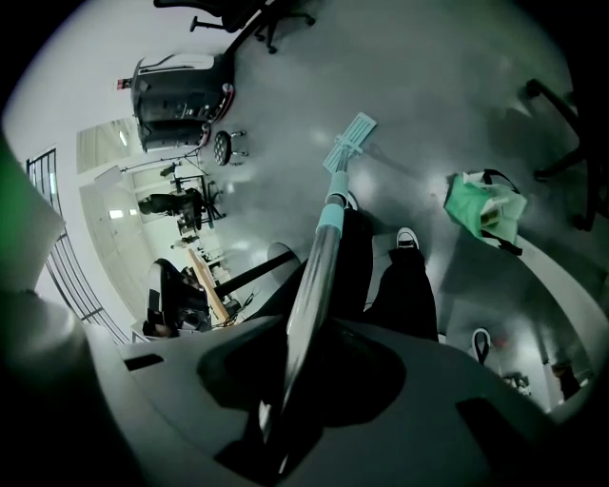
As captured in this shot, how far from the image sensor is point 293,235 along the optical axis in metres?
1.200

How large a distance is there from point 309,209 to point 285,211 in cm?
25.2

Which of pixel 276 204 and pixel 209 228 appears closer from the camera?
pixel 276 204

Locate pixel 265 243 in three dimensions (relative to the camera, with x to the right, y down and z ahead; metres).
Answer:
(-0.442, -0.011, 1.560)

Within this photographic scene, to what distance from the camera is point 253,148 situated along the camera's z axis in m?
1.135

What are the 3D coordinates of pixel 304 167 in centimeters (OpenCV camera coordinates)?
(-0.6, -51.7, 89.5)

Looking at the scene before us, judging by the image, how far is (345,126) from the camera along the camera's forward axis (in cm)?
62.7

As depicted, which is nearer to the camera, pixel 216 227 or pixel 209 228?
pixel 216 227

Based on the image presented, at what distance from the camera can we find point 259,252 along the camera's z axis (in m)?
1.727

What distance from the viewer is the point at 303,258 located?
1.228m

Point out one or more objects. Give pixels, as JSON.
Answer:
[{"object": "green bag", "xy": [485, 209]}, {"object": "metal handle", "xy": [319, 252]}]

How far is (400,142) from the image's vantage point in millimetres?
505

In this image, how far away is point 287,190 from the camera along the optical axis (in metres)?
1.062

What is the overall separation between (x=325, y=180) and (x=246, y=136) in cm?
98.6

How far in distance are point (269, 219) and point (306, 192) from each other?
528 mm

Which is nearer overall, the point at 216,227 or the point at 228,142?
the point at 228,142

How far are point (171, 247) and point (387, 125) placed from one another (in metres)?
7.687

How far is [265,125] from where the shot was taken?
0.951 metres
